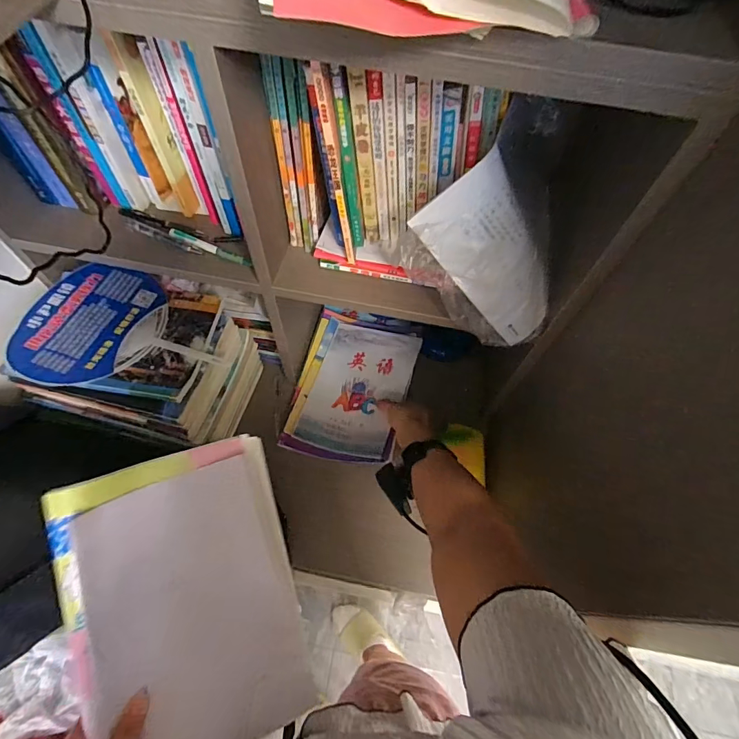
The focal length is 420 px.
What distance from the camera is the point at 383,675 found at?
23.85 inches

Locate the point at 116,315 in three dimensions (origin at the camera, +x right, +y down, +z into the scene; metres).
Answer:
(-0.387, -0.083, 0.637)

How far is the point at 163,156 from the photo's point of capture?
533mm

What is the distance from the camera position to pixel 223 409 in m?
0.681

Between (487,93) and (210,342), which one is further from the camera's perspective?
(210,342)

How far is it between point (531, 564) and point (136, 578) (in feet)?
1.557

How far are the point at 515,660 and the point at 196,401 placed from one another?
20.40 inches

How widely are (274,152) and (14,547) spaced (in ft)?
1.721

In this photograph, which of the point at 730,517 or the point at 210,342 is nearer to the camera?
the point at 730,517

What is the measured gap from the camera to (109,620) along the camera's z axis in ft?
1.286

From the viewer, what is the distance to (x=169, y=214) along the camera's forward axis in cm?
62.9

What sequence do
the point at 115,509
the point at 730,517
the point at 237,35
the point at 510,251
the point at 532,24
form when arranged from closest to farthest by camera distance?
the point at 532,24, the point at 237,35, the point at 730,517, the point at 115,509, the point at 510,251

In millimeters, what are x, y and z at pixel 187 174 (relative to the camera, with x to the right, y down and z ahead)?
(-244, -261, 558)

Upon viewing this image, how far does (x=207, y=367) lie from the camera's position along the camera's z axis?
618 mm

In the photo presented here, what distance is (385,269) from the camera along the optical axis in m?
0.551

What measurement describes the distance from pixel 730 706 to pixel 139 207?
6.821 feet

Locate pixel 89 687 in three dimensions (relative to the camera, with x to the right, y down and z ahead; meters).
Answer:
(-0.252, 0.286, 0.375)

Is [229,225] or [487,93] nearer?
[487,93]

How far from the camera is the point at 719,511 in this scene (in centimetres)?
34.7

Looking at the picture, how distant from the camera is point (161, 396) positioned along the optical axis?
22.81 inches

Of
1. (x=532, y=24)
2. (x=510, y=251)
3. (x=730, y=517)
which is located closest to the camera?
(x=532, y=24)

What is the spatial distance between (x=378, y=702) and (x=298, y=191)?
62.2 cm

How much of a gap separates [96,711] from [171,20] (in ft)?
1.887
